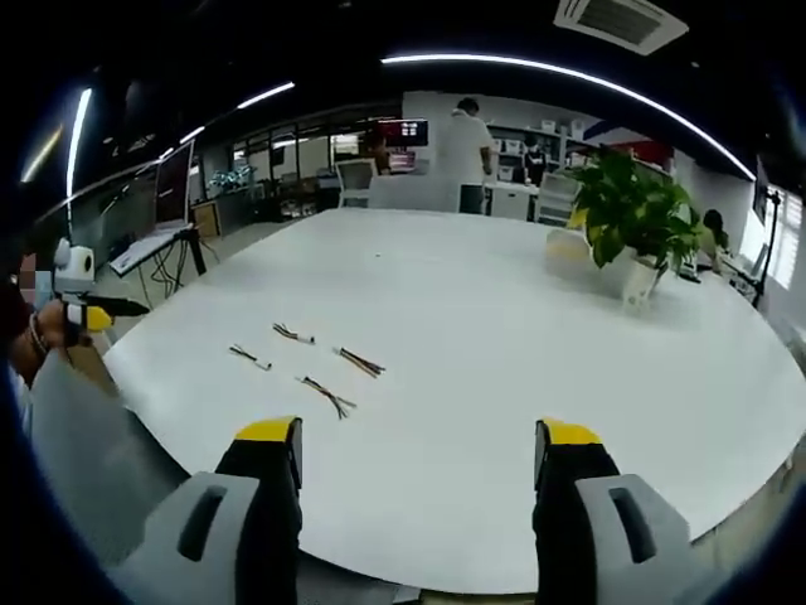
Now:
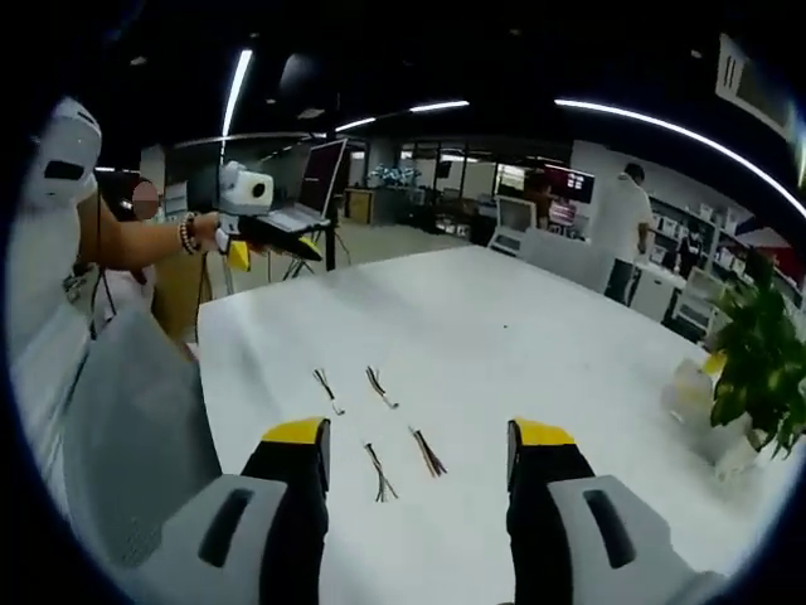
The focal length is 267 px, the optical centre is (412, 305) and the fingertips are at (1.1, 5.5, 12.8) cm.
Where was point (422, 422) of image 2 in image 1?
[341, 341]
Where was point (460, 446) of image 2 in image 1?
[385, 347]
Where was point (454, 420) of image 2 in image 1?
[368, 331]
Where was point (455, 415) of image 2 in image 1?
[367, 327]
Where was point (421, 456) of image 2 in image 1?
[355, 367]
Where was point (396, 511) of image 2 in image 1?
[358, 420]
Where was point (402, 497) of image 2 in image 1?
[359, 405]
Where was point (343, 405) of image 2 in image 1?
[267, 360]
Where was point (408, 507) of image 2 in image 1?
[367, 412]
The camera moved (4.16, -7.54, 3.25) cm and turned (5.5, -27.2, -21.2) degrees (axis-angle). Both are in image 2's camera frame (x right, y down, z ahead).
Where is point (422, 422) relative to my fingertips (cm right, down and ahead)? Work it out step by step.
Match in image 1: (341, 341)
Lens distortion: too large to triangulate
Depth by eye ≈ 32.8 cm
Right of the camera ≈ 1.3 cm
Down from the camera ≈ 15.4 cm
From the fingertips = (right, down, depth) − fingertips = (1.3, 15.4, 32.8) − (1.1, 5.5, 12.8) = (0.2, 9.9, 20.0) cm
Is that point where the fingertips would close? no
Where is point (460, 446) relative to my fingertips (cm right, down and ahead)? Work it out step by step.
Match in image 1: (385, 347)
Lens distortion: too large to triangulate
Depth by eye ≈ 29.5 cm
Right of the camera ≈ 5.9 cm
Down from the camera ≈ 17.6 cm
From the fingertips = (right, down, depth) − fingertips = (5.9, 17.6, 29.5) − (1.1, 5.5, 12.8) = (4.8, 12.1, 16.7) cm
Is that point where the fingertips would close? no
